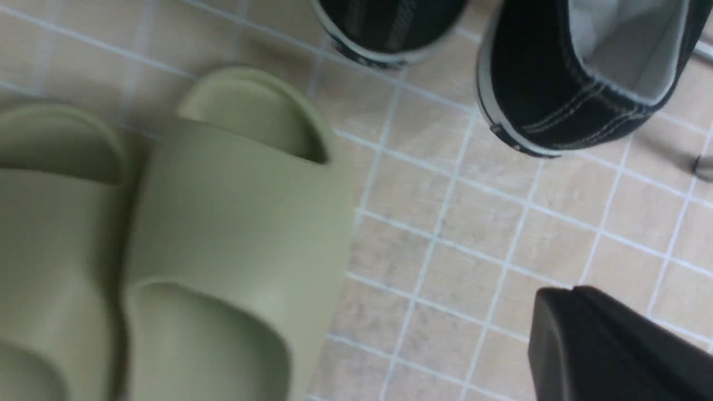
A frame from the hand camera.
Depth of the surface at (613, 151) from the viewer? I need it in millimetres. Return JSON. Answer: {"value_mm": 310}
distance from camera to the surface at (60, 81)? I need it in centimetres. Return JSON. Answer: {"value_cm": 28.7}
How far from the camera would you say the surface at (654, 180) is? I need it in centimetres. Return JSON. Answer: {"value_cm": 31.2}
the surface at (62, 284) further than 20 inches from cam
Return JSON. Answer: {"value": false}
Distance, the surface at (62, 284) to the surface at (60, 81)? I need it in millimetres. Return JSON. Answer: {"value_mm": 122}
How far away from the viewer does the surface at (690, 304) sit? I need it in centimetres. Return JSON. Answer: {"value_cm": 31.9}
